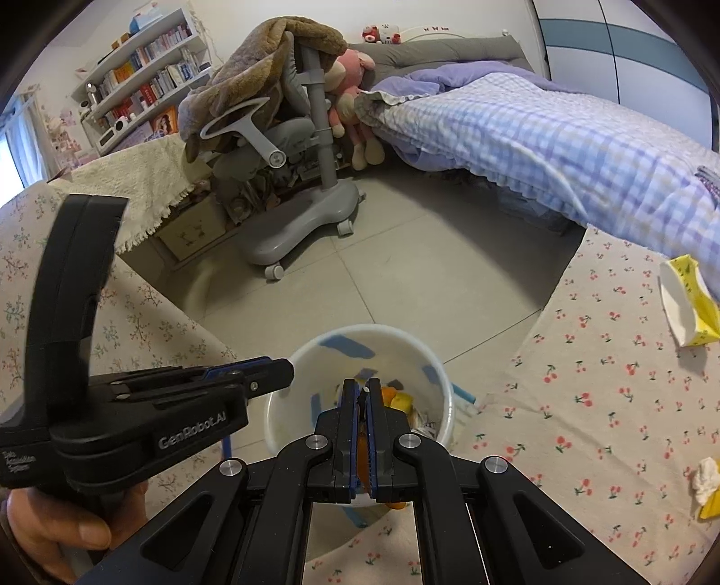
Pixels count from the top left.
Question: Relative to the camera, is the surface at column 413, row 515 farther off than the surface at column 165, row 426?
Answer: Yep

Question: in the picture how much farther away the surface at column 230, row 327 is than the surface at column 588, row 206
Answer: 52.3 cm

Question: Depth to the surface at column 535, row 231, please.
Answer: 76.6 cm

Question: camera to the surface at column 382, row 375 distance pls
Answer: 36.4 cm

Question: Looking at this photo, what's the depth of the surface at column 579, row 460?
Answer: 13.7 cm

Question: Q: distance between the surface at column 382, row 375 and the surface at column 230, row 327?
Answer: 70.2 cm

